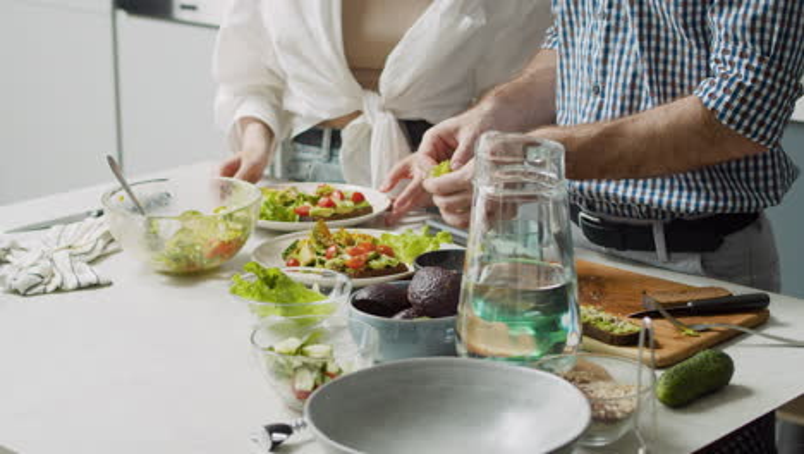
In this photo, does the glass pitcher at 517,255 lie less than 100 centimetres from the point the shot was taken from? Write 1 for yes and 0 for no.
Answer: 0
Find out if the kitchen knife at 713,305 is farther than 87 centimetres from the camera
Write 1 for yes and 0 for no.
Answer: 1
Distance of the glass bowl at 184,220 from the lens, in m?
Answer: 2.297 metres
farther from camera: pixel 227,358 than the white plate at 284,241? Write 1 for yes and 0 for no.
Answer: 0
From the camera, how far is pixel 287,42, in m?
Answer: 2.987 metres
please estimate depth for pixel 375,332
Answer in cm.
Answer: 192.3 centimetres
